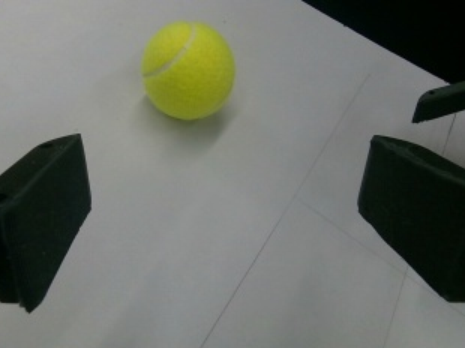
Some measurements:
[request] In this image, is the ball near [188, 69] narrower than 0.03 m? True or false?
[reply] false
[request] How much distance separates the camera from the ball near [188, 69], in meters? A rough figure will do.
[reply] That's 0.20 m.
